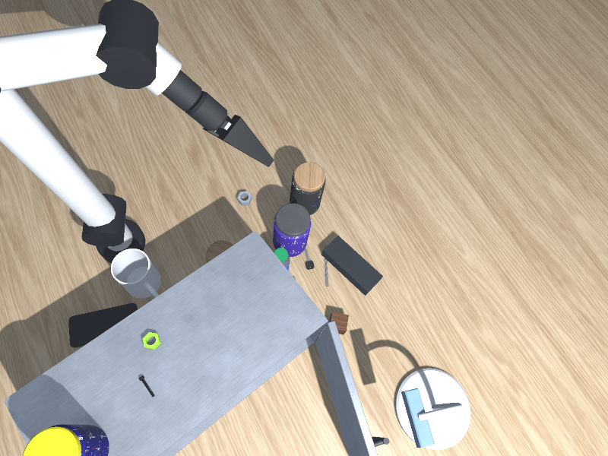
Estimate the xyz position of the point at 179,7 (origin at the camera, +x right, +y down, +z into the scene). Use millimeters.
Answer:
(-387, -688, 1416)

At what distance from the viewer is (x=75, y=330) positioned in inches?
39.27

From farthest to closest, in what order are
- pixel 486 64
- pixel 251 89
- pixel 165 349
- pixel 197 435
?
pixel 486 64 > pixel 251 89 > pixel 197 435 > pixel 165 349

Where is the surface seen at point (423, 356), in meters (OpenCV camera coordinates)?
(0.275, 0.296, 1.044)

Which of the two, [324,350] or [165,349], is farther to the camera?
[324,350]

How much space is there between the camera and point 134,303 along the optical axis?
3.385 ft

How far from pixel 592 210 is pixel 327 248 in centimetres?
75.0

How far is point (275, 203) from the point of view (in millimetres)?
1171

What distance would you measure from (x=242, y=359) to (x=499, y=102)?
3.553 ft

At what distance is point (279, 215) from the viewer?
1.004 m

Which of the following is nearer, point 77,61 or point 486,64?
point 77,61

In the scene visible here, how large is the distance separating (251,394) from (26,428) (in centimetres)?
42.0

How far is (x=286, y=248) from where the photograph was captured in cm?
106.1

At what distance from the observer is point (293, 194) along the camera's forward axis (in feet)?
3.568

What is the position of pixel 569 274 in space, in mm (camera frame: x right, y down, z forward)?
(676, 119, 1157)

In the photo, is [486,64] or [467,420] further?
[486,64]

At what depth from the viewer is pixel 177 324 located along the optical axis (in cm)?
81.4

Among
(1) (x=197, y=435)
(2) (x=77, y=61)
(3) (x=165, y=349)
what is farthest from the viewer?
(1) (x=197, y=435)

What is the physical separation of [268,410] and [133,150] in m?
0.737

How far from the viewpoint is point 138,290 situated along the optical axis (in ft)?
3.248

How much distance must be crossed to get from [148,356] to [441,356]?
0.646 metres

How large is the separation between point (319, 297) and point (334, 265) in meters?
0.087

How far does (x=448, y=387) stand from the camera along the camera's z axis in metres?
1.004
